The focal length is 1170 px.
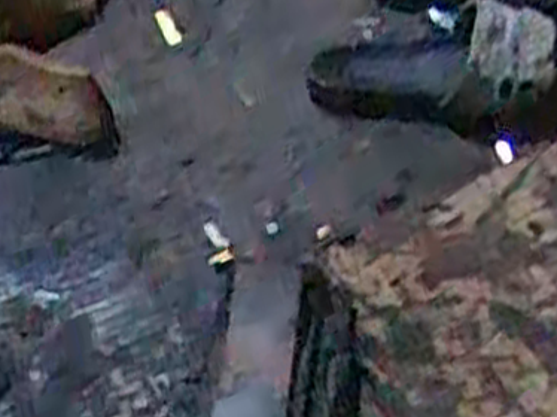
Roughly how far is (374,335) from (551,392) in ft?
0.429

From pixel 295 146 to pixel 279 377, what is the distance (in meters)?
0.290

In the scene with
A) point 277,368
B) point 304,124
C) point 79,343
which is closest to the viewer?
point 277,368

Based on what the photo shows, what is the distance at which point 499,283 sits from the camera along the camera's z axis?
949 millimetres

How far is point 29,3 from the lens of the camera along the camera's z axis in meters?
1.269

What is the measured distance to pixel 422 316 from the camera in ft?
3.005

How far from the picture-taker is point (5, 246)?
1.004 m

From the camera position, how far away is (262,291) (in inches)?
36.54

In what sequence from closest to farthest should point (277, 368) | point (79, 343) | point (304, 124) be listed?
point (277, 368)
point (79, 343)
point (304, 124)

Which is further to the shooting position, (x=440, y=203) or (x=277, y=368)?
(x=440, y=203)

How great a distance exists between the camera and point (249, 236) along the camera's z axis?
1034 mm

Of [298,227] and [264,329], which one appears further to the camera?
[298,227]

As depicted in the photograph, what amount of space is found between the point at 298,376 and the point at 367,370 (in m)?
0.056

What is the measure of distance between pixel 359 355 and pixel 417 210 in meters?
0.183

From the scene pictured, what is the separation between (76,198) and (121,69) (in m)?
0.253

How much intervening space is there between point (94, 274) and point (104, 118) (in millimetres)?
295

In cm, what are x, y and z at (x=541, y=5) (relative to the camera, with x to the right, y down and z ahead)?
(24.0, -18.7, 111.8)

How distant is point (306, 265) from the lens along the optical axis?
3.099 feet

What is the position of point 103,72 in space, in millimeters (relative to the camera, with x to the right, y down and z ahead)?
(-188, -147, 1249)

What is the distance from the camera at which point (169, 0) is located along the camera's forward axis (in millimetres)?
1299

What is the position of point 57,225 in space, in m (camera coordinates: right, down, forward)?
(-0.196, 0.015, 1.026)

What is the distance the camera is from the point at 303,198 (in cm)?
104.0
